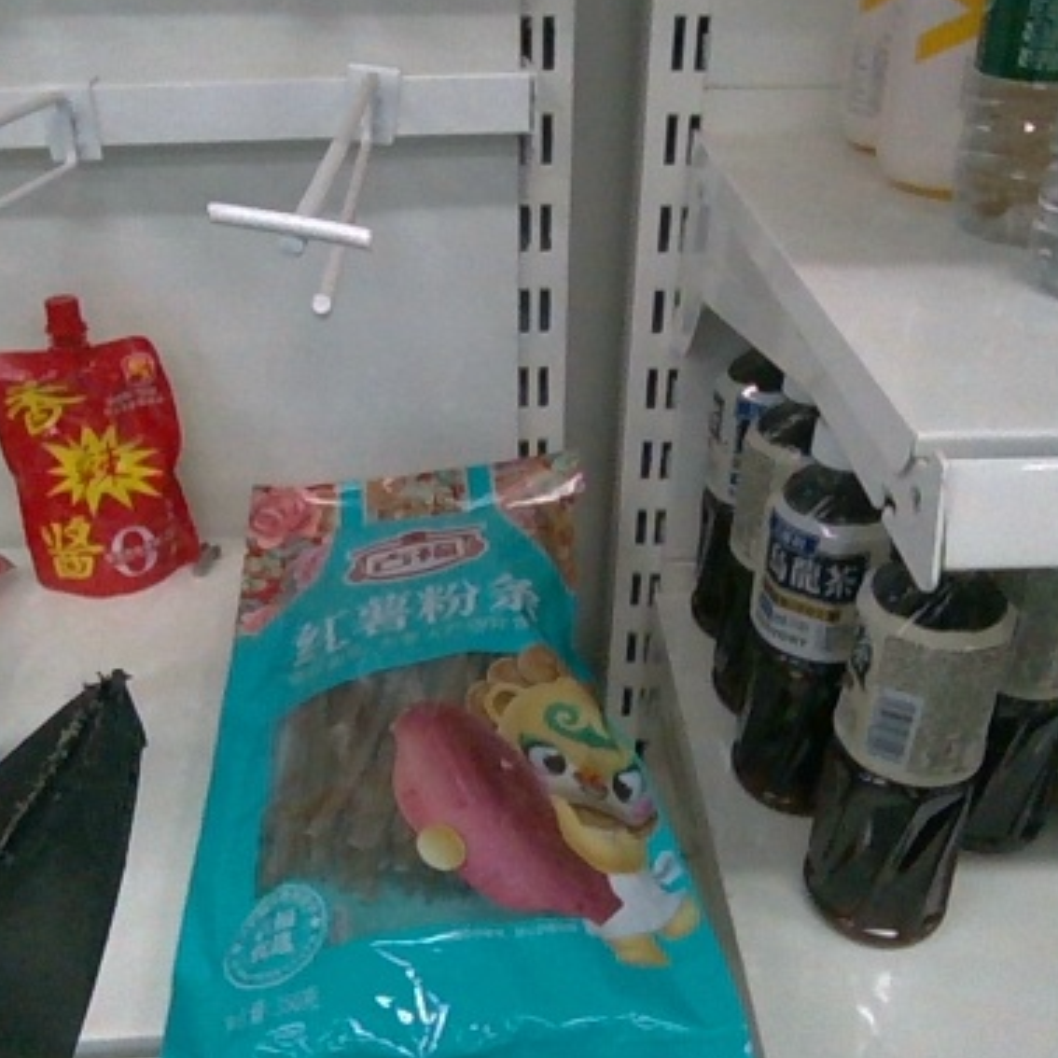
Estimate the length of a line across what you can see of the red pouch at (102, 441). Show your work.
Physical span ≈ 9.3 cm
Endpoints: (12, 469), (178, 418)
Apparent span = sqrt((178 - 12)^2 + (469 - 418)^2) = 174 px
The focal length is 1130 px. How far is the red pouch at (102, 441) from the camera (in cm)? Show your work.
Depth = focal length * physical span / apparent span = 1130 * 9.3 / 174 = 60.4 cm
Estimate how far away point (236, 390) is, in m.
0.66
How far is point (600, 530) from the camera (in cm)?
74.7
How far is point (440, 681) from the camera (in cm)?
50.3
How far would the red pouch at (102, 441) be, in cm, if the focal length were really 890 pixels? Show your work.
Depth = focal length * physical span / apparent span = 890 * 9.3 / 174 = 47.6 cm
